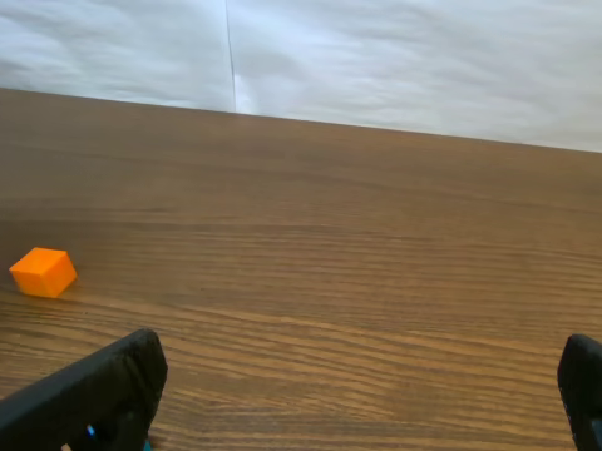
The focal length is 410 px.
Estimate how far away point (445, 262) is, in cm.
38.4
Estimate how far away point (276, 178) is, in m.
0.484
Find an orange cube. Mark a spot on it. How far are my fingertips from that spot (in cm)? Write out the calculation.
Where the fingertips would meet: pixel (360, 355), depth ≈ 9.9 cm
Orange cube: pixel (44, 274), depth ≈ 30.2 cm
Forward = object depth - fingertip depth = 30.2 - 9.9 = 20.3 cm
Right of the fingertips ≈ -23.4 cm
Down from the fingertips ≈ 0.3 cm
Straight-line distance = √(forward² + right² + down²) = √(20.3² + (-23.4)² + 0.3²) = 31.0 cm
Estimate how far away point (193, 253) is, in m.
0.369
